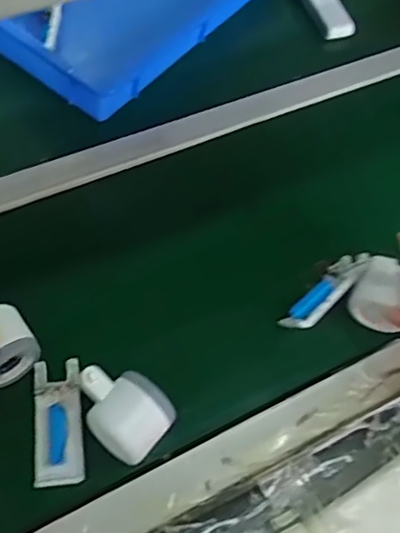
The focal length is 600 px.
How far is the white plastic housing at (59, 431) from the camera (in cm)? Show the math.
Edges: (68, 359), (67, 485)
Physical size ≈ 11.1 cm
Apparent size = √((68 - 67)² + (485 - 359)²) = 126 px
Depth = focal length · physical size / apparent size = 600 · 11.1 / 126 = 52.9 cm
